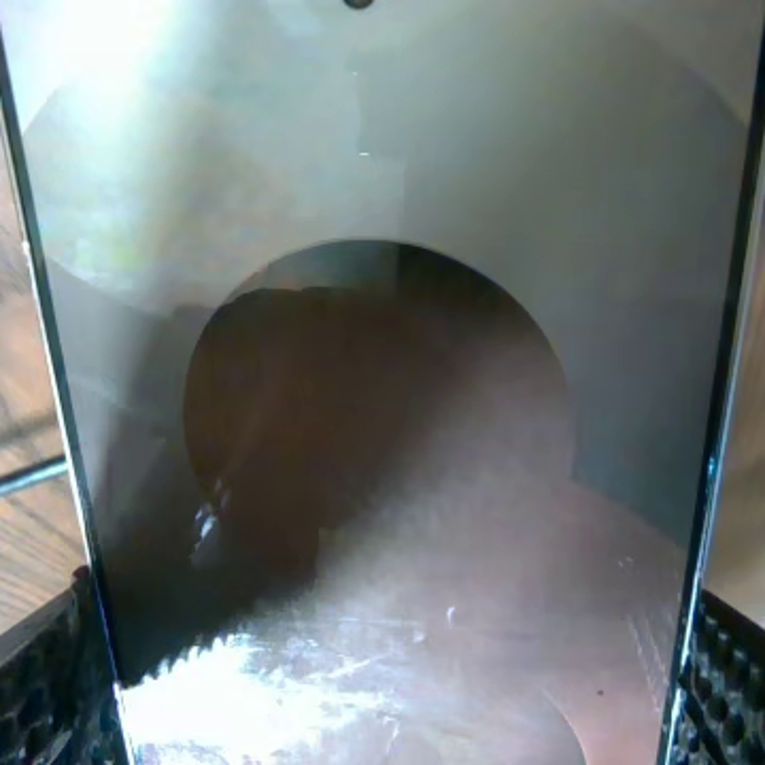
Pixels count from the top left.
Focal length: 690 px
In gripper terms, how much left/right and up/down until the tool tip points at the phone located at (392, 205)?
left by 0.001 m, up by 0.057 m
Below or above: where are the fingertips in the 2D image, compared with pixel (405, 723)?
above
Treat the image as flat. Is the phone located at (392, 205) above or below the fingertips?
above
